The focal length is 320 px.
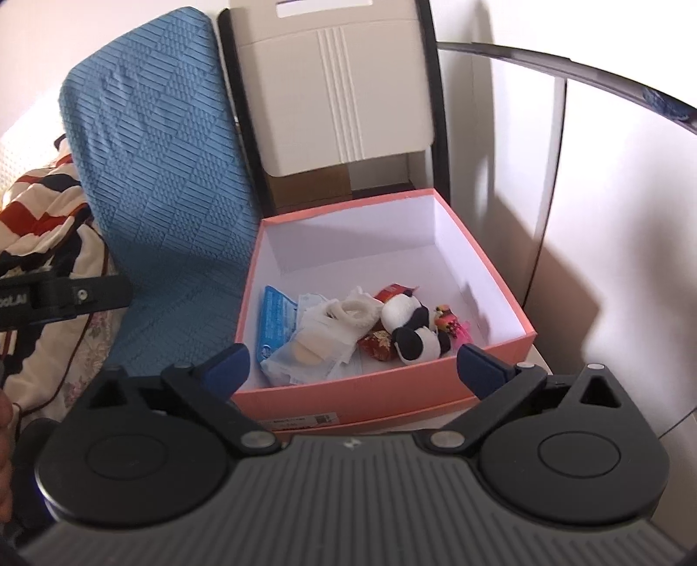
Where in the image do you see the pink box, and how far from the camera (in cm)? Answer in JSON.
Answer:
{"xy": [384, 392], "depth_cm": 27.7}

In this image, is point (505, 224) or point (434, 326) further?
point (505, 224)

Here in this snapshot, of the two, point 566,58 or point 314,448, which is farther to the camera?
point 566,58

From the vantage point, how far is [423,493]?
4.3cm

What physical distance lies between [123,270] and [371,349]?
549mm

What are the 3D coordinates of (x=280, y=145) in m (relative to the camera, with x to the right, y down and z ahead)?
(-0.119, -0.201, 0.487)

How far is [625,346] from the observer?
0.286 meters

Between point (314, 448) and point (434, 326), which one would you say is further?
point (434, 326)

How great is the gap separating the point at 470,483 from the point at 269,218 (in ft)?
1.718

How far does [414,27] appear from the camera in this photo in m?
0.406

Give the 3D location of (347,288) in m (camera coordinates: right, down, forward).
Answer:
(-0.011, 0.032, 0.541)

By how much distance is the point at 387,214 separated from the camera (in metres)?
0.547

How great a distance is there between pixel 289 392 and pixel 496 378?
209 mm

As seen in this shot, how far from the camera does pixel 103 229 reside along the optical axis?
20.06 inches

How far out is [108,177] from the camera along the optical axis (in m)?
0.465

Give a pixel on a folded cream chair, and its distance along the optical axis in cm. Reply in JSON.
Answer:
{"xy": [343, 96], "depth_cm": 45.8}

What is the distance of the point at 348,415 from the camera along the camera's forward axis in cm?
29.4

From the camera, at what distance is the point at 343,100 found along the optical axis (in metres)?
0.463

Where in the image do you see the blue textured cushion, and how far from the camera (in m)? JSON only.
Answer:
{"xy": [165, 183], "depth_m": 0.491}

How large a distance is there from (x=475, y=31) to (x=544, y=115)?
1.025 ft
